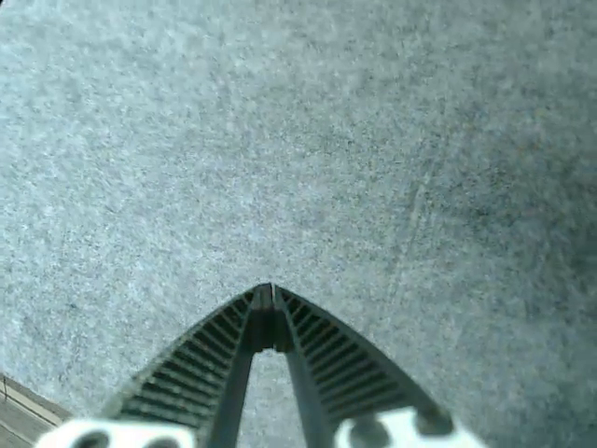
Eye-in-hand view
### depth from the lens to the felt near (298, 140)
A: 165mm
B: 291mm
B: 291mm

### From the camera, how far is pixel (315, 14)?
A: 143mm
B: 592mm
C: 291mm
C: 291mm

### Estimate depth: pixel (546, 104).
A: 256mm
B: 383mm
A: 256mm

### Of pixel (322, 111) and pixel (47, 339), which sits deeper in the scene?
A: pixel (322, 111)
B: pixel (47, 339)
B: pixel (47, 339)

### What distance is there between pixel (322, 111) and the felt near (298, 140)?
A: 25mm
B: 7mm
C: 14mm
A: 25mm

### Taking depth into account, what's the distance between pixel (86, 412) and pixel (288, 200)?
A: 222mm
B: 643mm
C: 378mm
A: 222mm

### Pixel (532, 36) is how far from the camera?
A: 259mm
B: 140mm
A: 259mm

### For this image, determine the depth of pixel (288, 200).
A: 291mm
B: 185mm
A: 291mm

